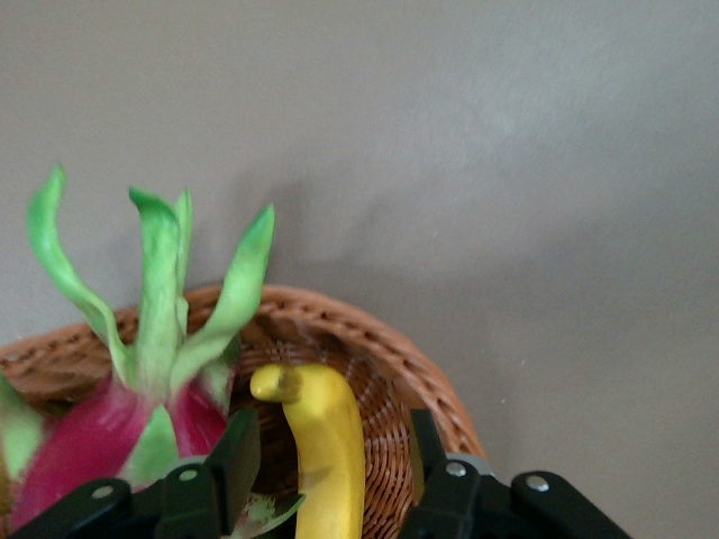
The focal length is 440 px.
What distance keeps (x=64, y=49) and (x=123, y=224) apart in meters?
0.115

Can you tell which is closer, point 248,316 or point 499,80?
point 248,316

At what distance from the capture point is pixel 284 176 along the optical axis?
11.05 inches

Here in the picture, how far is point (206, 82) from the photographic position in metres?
0.276

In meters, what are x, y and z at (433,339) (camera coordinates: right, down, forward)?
(0.047, 0.046, 0.290)

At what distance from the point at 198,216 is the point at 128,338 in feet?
0.342

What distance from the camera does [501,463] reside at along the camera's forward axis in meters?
0.298

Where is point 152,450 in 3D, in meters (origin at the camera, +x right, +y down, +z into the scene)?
(-0.083, 0.071, 0.170)

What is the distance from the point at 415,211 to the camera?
28.3 cm

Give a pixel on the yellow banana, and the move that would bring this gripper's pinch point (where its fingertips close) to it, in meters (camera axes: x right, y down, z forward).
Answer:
(326, 449), offset (-0.009, 0.037, 0.072)

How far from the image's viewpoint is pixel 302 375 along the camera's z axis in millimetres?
225

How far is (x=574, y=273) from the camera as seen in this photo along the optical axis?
288mm

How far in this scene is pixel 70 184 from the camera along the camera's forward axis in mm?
279

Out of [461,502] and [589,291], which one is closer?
[461,502]

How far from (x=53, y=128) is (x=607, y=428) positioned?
1.373 ft

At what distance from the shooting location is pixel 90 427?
17.9 cm

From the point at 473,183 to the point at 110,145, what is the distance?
236 mm

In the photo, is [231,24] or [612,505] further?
[612,505]
